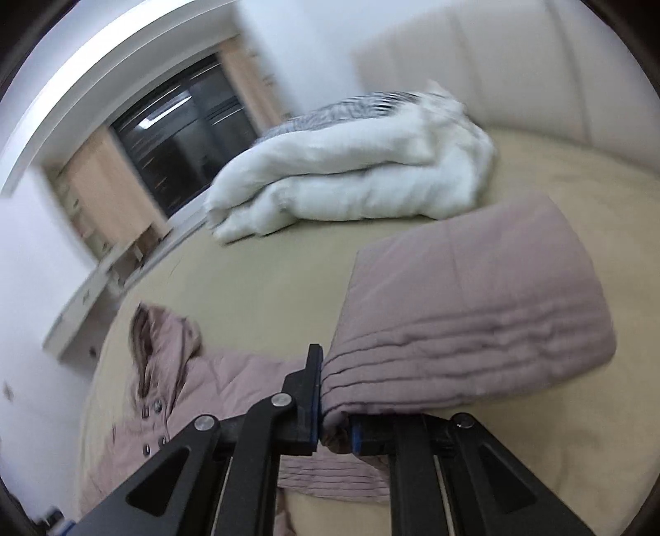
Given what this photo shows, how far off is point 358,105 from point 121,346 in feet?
3.868

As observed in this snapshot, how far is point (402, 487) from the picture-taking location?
0.042m

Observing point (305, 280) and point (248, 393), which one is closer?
point (248, 393)

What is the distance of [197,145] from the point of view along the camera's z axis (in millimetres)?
2368

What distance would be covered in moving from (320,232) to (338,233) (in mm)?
66

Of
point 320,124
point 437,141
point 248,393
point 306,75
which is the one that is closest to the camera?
point 248,393

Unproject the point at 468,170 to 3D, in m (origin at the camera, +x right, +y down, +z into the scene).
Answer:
(0.264, -0.223, 0.398)

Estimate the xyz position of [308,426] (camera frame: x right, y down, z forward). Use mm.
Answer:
(-7, 42, 67)

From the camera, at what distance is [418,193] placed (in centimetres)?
44.5

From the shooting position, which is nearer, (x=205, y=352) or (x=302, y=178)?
(x=205, y=352)

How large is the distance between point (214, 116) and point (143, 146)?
942mm

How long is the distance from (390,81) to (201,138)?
2.335 m

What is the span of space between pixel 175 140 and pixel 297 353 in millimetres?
3141

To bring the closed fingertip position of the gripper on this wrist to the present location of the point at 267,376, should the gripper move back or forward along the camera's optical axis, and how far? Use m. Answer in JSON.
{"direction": "forward", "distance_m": 0.212}

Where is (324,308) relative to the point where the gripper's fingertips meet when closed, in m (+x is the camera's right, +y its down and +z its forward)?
(-0.012, 0.001, 0.297)

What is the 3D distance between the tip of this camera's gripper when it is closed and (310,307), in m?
0.315

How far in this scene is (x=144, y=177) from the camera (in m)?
2.200

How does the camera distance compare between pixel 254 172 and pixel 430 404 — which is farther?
pixel 254 172

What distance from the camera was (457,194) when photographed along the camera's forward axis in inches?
15.84

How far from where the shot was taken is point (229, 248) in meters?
0.880

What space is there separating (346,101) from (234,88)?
2.608m

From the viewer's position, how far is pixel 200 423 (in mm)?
61

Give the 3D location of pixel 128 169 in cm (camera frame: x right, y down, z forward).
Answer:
(-224.9, -129.8, 190.6)

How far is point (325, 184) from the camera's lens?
1.877ft

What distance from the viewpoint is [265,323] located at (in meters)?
0.466

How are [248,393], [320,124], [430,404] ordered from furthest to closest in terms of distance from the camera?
[320,124], [248,393], [430,404]

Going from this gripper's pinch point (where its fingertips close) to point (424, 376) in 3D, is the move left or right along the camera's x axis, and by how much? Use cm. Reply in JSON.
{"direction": "right", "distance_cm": 2.5}
